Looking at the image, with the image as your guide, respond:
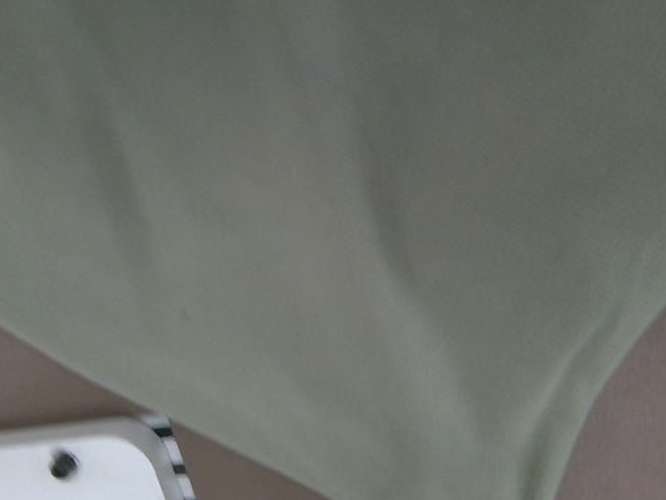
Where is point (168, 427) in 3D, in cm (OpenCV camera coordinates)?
(-8.1, 8.8, 29.8)

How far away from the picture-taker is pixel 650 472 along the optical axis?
0.253 metres

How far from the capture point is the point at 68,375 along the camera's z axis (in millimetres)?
286

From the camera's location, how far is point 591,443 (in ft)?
0.825

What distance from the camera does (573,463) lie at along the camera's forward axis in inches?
10.07

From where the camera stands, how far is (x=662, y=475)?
9.94 inches

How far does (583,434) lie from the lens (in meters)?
0.251

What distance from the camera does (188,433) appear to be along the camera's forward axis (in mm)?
284

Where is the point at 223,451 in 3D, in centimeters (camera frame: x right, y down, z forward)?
(-5.2, 9.5, 28.5)

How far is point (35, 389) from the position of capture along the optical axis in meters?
0.295

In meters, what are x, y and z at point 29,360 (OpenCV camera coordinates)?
(-0.145, 0.053, 0.287)

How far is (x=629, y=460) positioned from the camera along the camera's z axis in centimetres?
25.2
